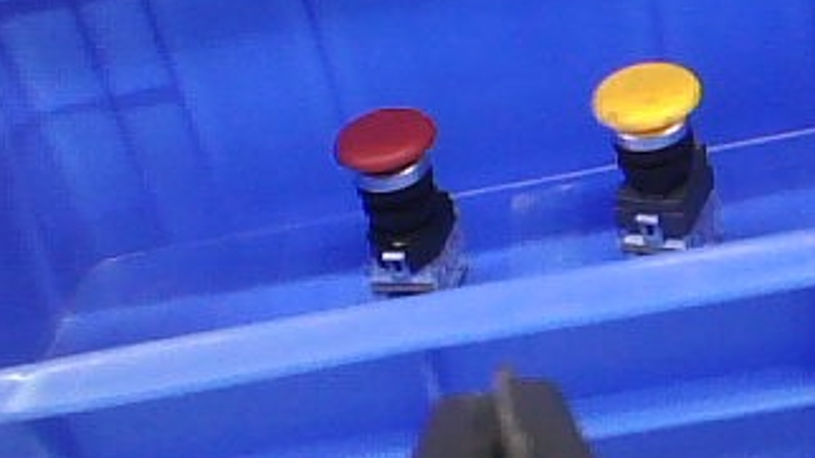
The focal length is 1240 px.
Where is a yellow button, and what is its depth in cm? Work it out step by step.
Pixel: (641, 99)
Opposite edges: (593, 98), (699, 98)
Size in the image = 699 − 593 = 106 px
Actual size ≈ 3.8 cm
Depth = focal length × actual size ÷ size in the image = 1240 × 3.8 ÷ 106 = 44.5 cm
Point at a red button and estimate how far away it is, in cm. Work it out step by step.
Pixel: (383, 142)
Opposite edges: (337, 142), (434, 142)
Size in the image = 434 − 337 = 97 px
Actual size ≈ 3.7 cm
Depth = focal length × actual size ÷ size in the image = 1240 × 3.7 ÷ 97 = 47.3 cm
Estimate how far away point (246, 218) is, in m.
0.557
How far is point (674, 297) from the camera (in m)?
0.200
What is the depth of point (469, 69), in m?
0.524
